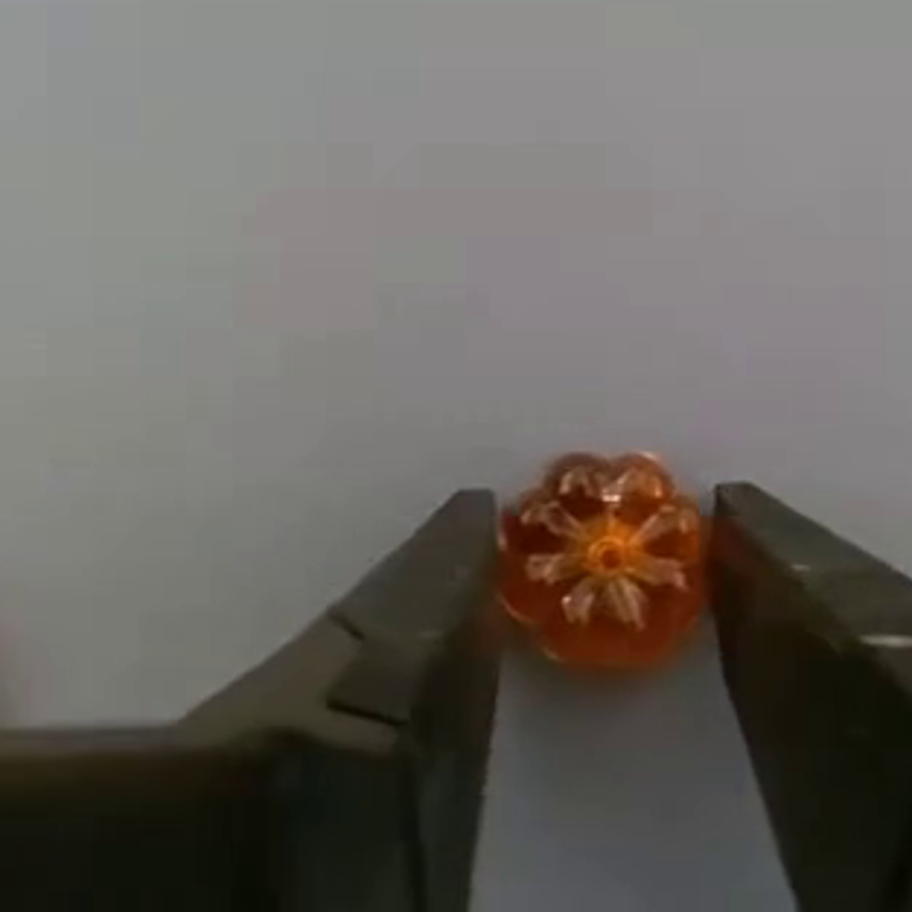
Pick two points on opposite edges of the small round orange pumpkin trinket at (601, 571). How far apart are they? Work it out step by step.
Real size ≈ 2.1 cm
Endpoints: (601, 456), (601, 668)
Size in pixels = 668 - 456 = 212 px
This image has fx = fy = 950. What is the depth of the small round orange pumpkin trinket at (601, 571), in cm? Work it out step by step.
Distance = focal length × real size / size in pixels = 950 × 2.1 / 212 = 9.4 cm
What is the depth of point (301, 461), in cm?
10.7
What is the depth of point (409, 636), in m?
0.071
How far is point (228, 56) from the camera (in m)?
0.117
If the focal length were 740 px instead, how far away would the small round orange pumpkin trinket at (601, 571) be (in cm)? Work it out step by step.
Distance = focal length × real size / size in pixels = 740 × 2.1 / 212 = 7.3 cm
